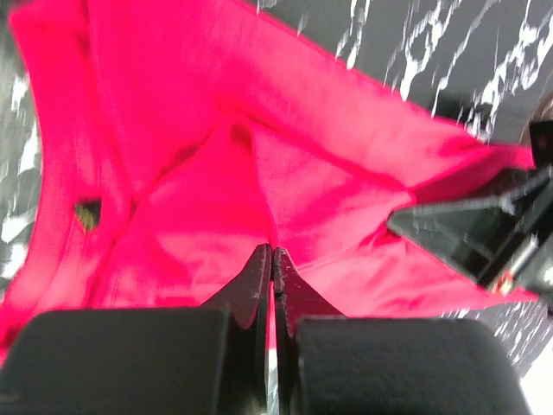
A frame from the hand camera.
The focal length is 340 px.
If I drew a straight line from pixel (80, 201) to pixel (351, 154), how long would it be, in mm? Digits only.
164
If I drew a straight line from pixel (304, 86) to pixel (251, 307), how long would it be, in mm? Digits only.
147
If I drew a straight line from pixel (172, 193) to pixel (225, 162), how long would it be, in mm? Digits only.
34
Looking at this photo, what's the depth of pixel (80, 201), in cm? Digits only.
15.8
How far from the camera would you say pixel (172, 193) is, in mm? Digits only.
180
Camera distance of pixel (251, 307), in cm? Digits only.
8.2
